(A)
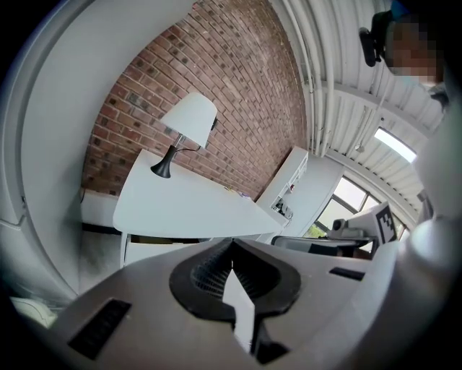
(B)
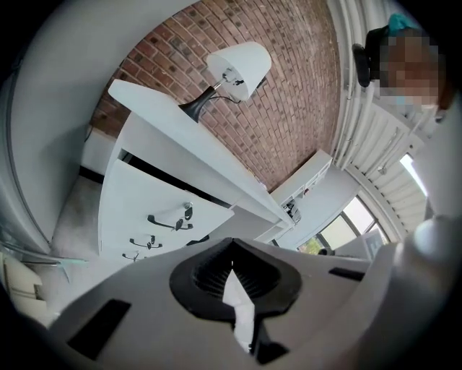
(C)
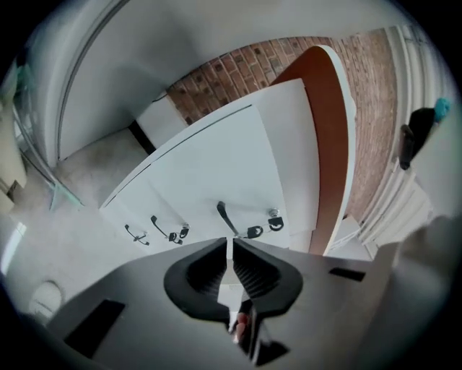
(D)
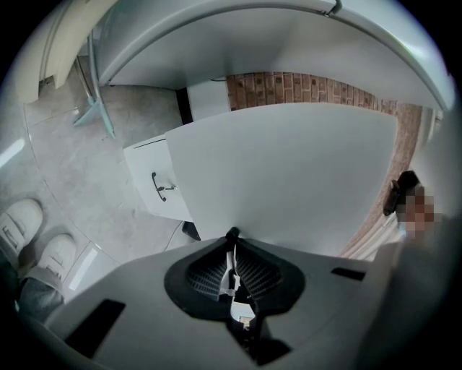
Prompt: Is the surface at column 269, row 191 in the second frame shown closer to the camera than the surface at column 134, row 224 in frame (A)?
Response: no

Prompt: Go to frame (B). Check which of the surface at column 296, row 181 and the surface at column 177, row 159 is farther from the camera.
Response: surface at column 296, row 181

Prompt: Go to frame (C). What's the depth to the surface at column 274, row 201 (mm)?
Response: 155

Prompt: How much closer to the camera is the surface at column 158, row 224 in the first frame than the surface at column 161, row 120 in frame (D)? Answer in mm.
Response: 291

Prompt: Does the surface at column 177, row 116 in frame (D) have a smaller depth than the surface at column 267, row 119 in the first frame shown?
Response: yes

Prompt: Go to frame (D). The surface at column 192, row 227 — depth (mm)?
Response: 737

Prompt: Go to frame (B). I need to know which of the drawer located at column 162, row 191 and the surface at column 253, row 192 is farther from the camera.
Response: surface at column 253, row 192

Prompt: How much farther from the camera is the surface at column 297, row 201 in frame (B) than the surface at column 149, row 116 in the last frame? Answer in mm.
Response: 2149

